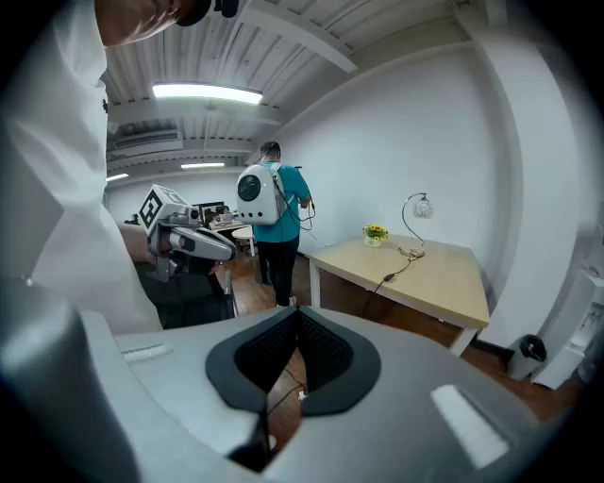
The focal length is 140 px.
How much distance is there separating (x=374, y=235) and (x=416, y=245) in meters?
0.37

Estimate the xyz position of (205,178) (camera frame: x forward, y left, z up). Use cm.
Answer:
(398.8, 321.1, 194.6)

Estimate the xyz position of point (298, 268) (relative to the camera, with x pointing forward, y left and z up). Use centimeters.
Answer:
(222.9, 5.5, -49.5)

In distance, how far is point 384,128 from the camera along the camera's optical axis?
1.07 m

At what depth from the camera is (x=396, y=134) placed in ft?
3.28

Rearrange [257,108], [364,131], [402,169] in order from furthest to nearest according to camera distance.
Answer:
[257,108], [364,131], [402,169]

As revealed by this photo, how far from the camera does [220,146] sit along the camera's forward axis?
280.8 cm

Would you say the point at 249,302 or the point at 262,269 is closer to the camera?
the point at 249,302

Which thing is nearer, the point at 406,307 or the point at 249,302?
the point at 406,307

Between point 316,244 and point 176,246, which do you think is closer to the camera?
point 176,246

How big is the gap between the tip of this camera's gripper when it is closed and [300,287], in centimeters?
174.2

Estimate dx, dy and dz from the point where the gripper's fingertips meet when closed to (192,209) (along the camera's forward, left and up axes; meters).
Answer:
(0.101, 0.183, 0.100)

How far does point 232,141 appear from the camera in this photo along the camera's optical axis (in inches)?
115.14

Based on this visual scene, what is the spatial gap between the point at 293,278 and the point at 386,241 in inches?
51.64

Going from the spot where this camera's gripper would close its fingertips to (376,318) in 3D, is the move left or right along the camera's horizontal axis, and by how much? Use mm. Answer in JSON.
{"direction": "right", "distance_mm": 688}

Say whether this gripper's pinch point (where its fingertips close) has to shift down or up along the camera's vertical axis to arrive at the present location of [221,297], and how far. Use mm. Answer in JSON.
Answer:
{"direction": "down", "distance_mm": 262}

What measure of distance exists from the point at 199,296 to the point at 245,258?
2236mm

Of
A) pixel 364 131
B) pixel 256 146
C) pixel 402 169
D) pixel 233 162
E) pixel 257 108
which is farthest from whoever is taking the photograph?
pixel 233 162

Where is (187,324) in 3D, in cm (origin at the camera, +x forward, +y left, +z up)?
(54.9, 59.7, -45.7)

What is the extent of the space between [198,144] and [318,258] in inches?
149.04

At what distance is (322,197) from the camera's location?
1965 millimetres

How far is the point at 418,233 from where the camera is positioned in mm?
1076

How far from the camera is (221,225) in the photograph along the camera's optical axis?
252.0cm

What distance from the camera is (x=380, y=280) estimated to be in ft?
1.81

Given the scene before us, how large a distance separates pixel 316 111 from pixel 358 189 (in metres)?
1.33

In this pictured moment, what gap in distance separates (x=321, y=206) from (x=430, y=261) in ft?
5.13

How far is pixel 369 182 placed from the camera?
1.37 m
